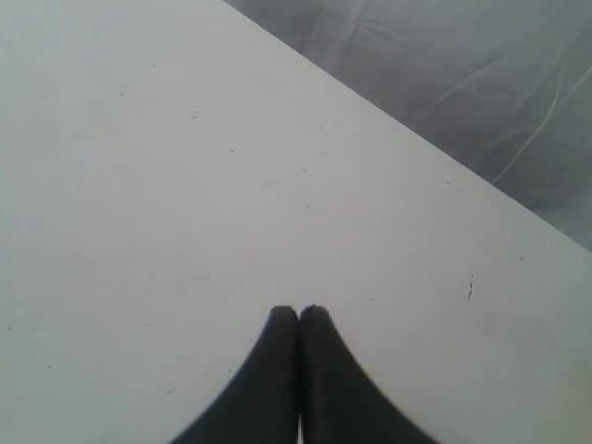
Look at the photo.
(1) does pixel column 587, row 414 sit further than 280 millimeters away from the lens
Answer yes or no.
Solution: Yes.
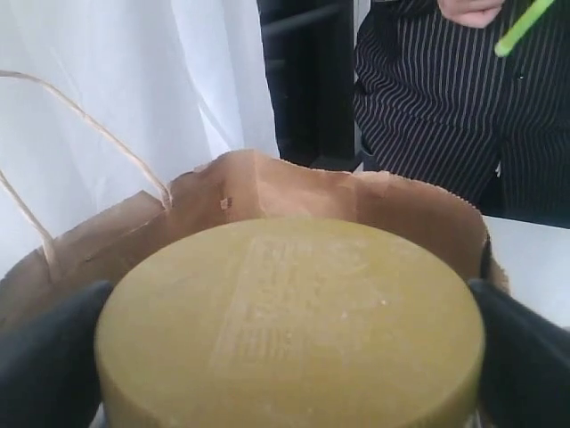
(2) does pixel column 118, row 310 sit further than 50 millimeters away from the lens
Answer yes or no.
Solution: Yes.
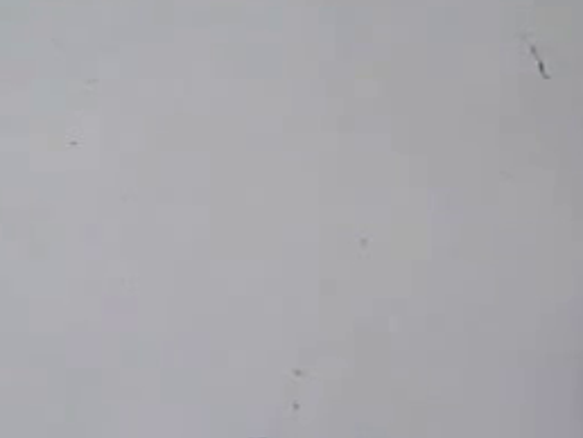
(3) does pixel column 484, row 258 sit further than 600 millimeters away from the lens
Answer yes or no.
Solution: No.
